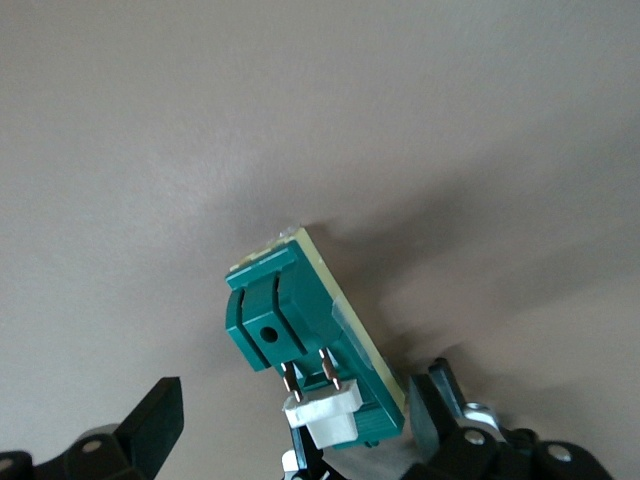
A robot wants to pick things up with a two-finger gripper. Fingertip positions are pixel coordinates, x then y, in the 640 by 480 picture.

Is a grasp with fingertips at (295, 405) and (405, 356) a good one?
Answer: Yes

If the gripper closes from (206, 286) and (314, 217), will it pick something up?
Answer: No

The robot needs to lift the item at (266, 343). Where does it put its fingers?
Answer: [[272, 377], [378, 314]]

